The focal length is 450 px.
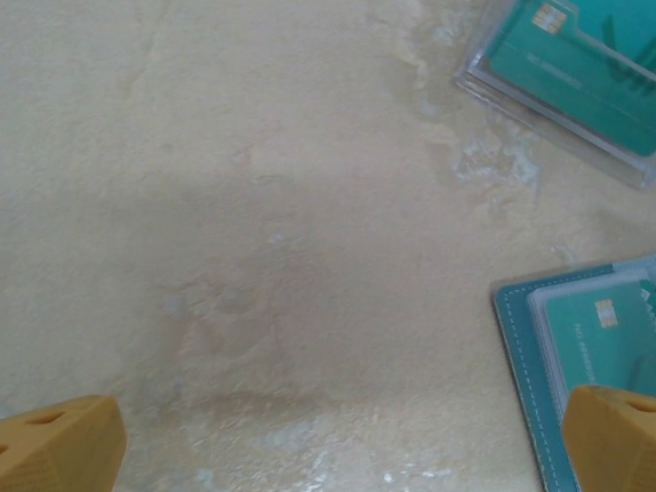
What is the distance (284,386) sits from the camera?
0.162 metres

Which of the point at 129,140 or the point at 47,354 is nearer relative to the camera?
the point at 47,354

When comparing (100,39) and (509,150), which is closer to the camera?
(100,39)

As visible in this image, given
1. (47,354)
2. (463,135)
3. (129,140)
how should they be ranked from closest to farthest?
(47,354)
(129,140)
(463,135)

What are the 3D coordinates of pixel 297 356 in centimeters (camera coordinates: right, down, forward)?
(-1.1, 4.1, 16.5)

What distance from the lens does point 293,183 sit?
0.588 feet

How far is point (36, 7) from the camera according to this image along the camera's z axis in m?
0.177

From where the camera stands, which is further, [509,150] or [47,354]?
[509,150]

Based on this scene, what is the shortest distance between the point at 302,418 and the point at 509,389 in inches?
3.27

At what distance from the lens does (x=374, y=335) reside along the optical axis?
0.172 meters

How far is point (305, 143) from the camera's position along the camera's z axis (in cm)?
18.4

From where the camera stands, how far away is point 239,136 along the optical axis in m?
0.180

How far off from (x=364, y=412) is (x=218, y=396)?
53 mm

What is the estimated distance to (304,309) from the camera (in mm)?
169

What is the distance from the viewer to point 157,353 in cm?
15.8

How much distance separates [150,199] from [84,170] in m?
0.026

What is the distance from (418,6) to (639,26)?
0.092 metres

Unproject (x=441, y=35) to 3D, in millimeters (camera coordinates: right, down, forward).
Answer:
(53, -98, 207)

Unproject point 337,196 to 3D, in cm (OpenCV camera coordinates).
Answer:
(0.4, -2.0, 18.1)

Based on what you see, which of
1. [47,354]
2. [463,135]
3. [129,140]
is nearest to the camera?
[47,354]

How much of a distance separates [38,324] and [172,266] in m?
0.048

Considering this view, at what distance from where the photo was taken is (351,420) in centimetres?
16.4

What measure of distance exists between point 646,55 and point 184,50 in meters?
0.191
